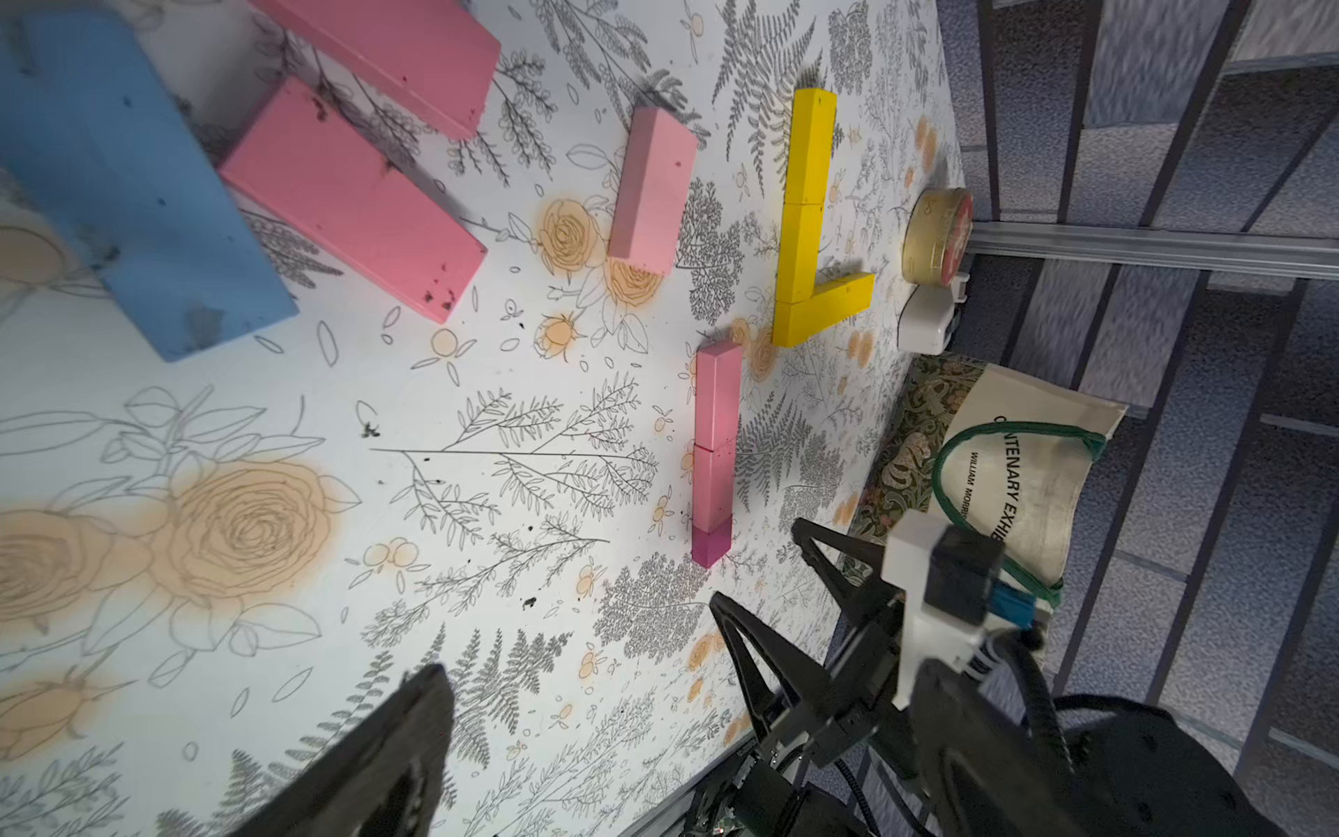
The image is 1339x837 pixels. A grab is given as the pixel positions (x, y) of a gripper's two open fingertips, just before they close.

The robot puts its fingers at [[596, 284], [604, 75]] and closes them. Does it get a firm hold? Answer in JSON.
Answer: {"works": false, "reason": "slips"}

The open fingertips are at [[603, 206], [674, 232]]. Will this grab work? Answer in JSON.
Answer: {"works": true}

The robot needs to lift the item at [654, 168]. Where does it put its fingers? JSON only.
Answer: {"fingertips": [[641, 285], [655, 98]]}

